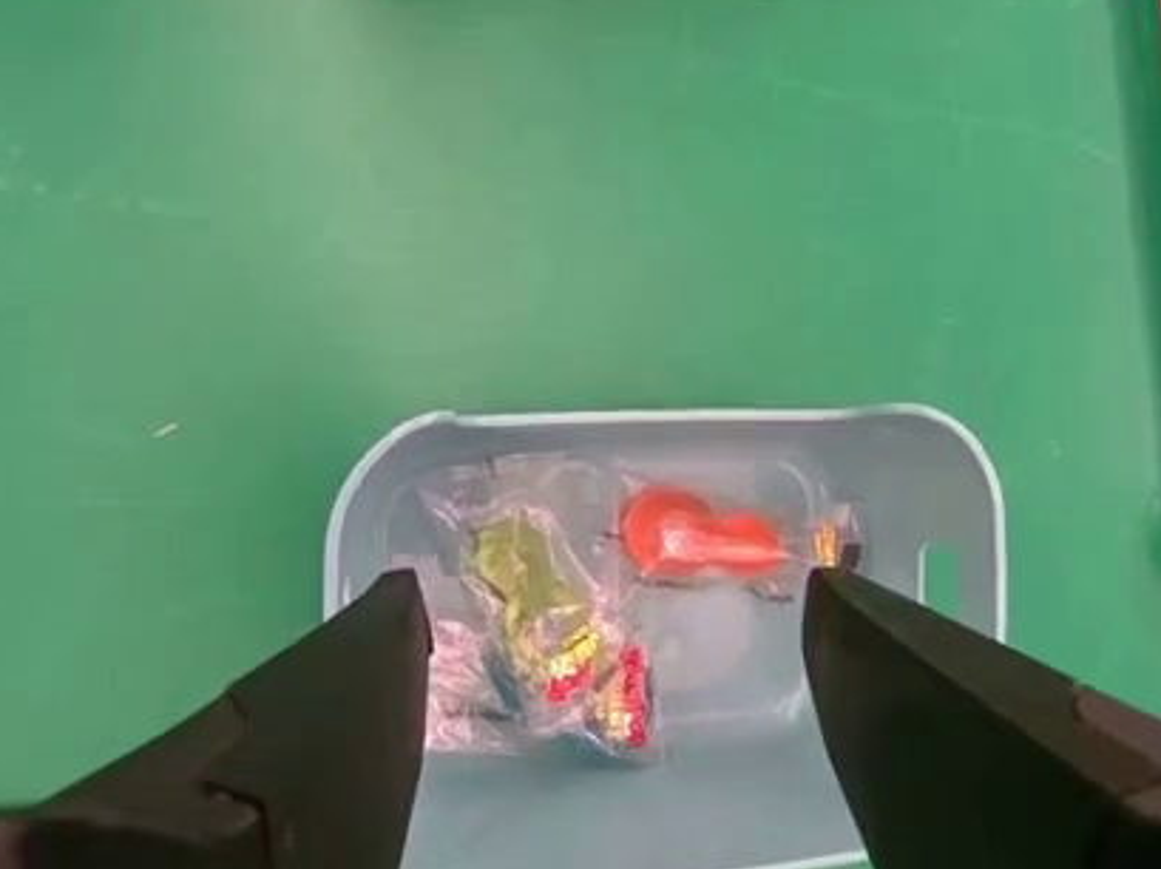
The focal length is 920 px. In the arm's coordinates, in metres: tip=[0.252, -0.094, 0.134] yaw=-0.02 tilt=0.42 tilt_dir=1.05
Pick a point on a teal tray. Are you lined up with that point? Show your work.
Teal tray: at (941, 489)
Going straight down, the gripper lands at: (459, 548)
Gap right in the image ≈ 0.113 m
Gap up in the image ≈ 0.015 m
Image right, in the arm's axes = (cos(yaw), sin(yaw)) = (cos(-0.02), sin(-0.02)) = (1.000, -0.020)
Image up, in the arm's axes = (-sin(yaw), cos(yaw)) = (0.020, 1.000)
Move = gap right × image right + gap up × image up = 0.113 × (1.000, -0.020) + 0.015 × (0.020, 1.000) = (0.113, 0.013) m
Target = tip + move = (0.252, -0.094) + (0.113, 0.013) = (0.365, -0.081) m
Distance to move = √(0.113² + 0.013²) = 0.114 m
Lined up (within 0.02 m)? 0.114 ≥ 0.02, so no
